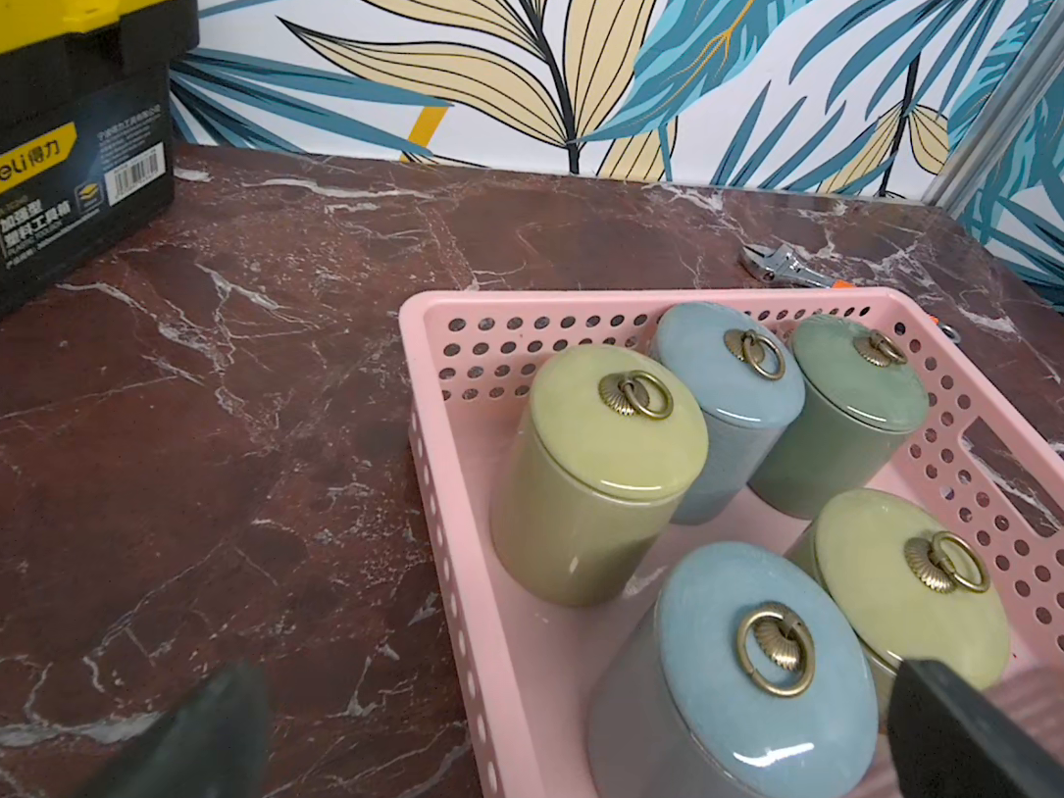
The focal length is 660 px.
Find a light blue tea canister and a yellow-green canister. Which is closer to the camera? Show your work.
Light blue tea canister: pixel (731, 732), depth ≈ 19.8 cm
Yellow-green canister: pixel (607, 459), depth ≈ 25.8 cm
Depths: 19.8 < 25.8
Closer: light blue tea canister
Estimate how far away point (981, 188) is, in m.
0.84
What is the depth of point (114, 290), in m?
0.36
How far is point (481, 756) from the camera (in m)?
0.23
